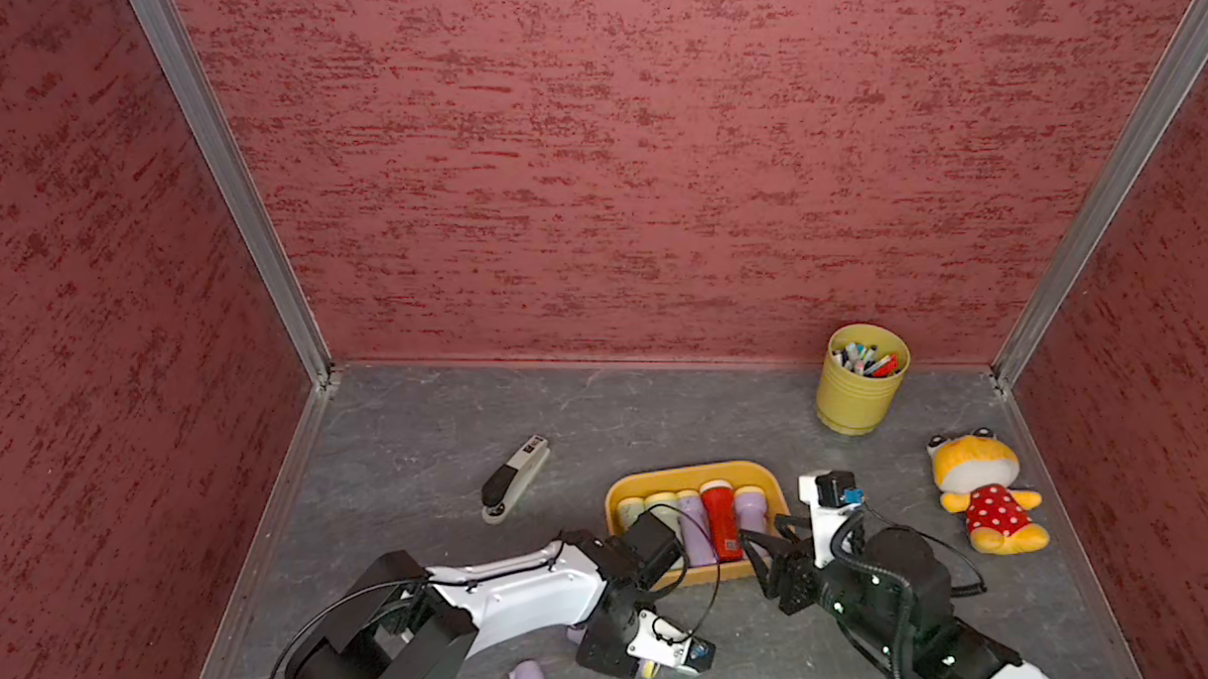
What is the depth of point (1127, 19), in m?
0.84
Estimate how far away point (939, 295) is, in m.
1.15
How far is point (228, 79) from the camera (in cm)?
89.5
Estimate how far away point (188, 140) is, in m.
0.91
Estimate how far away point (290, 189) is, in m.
1.01
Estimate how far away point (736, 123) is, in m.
0.92
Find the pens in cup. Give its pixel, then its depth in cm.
(866, 361), 110.2 cm
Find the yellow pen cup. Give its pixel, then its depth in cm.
(861, 380), 103.2 cm
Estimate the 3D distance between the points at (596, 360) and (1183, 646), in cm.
92.0
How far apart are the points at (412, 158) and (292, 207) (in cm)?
21.2
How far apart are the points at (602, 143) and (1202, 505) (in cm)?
85.7
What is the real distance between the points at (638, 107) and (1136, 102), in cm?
63.3
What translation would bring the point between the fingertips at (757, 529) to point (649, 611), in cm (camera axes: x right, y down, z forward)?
-12.1, 9.8, 2.7
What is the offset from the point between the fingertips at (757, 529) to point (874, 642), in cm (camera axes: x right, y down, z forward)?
8.1, 8.4, -14.9
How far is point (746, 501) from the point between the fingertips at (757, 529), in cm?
21.1
